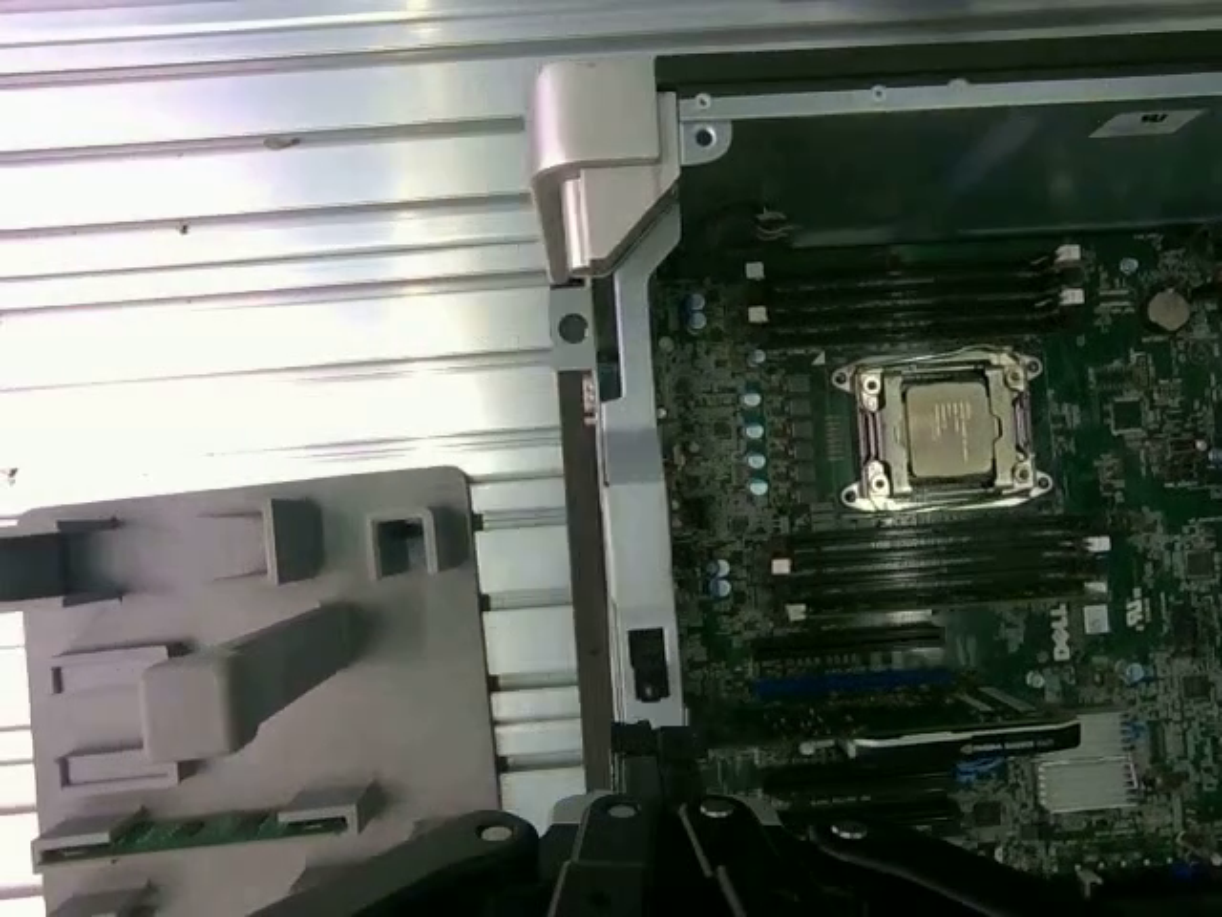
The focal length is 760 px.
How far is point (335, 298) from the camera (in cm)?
37.5
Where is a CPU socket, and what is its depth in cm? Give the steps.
Pixel: (944, 419)
Opposite edges: (859, 436), (1030, 423)
Apparent size = sqrt((1030 - 859)^2 + (436 - 423)^2) = 171 px
Actual size: about 8.3 cm
Distance = focal length * actual size / apparent size = 760 * 8.3 / 171 = 36.9 cm
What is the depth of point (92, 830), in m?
0.338
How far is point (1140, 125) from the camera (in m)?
0.251
